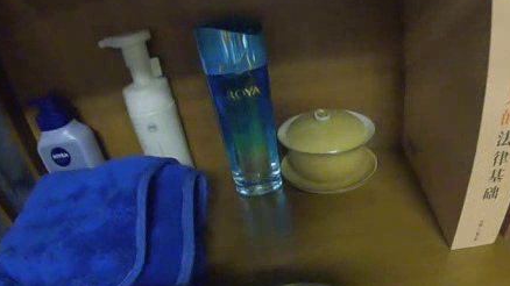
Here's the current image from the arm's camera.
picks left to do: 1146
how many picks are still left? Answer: there are 1146 picks left to do.
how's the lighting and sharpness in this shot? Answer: it's fairly dim and a bit soft, with a slightly grainy look.
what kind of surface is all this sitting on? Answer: it's all on a brown wooden shelf.
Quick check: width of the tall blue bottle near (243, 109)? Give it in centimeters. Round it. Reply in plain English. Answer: Close to 5 cm.
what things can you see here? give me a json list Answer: ["blue towel", "white bottle with blue cap", "white pump bottle", "blue-green bottle", "lidded bowl", "saucer", "book"]
